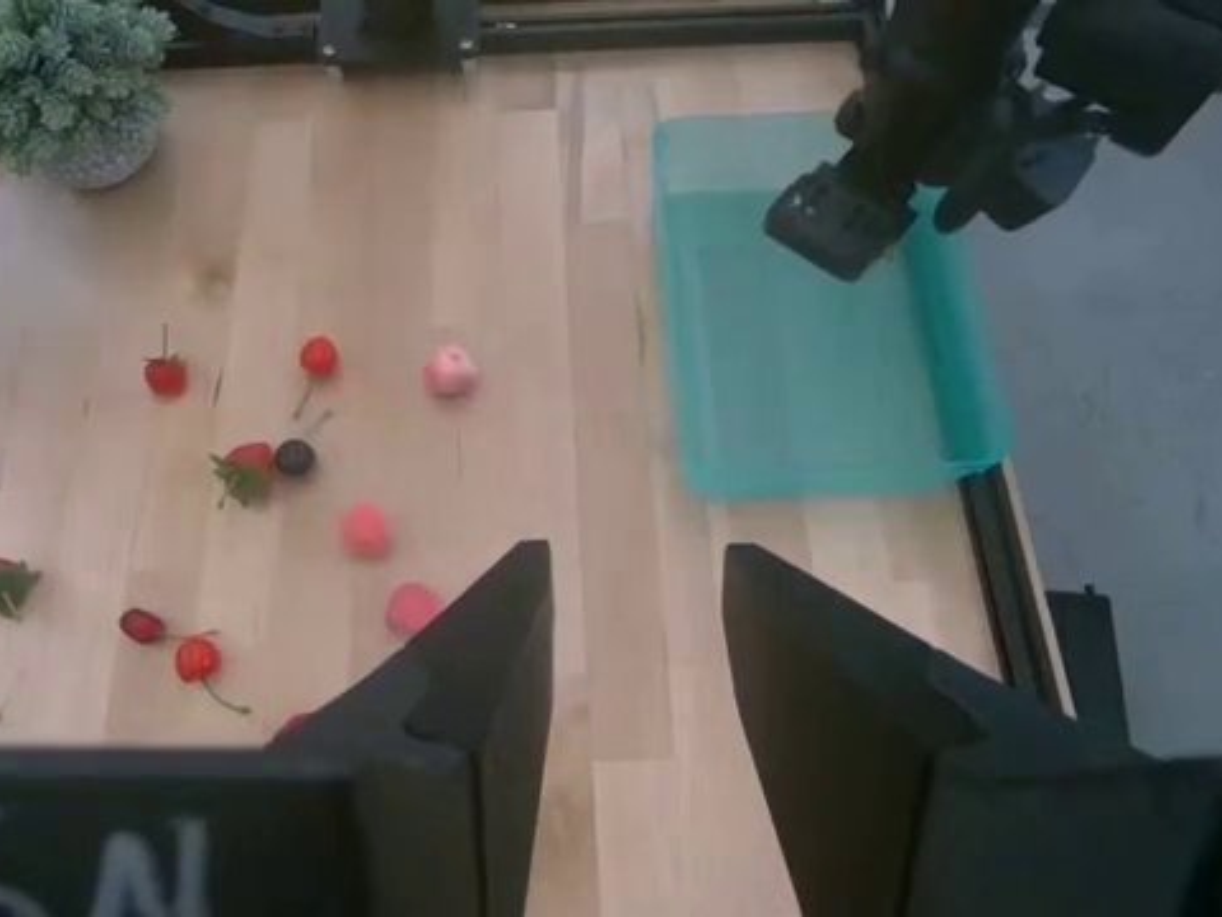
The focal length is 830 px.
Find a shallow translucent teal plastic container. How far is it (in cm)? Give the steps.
Position in the image: (833, 380)
Edge pixels: (663, 318), (972, 289)
Size in the image = √((972 - 663)² + (318 - 289)²) = 310 px
Real size ≈ 19.5 cm
Distance = focal length · real size / size in the image = 830 · 19.5 / 310 = 52.2 cm
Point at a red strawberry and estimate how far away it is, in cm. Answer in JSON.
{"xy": [1, 582], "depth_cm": 48.2}
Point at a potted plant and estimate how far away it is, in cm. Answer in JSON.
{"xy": [52, 92], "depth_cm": 51.2}
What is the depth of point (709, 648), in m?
0.490
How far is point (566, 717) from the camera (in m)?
0.476
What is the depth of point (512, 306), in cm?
57.6
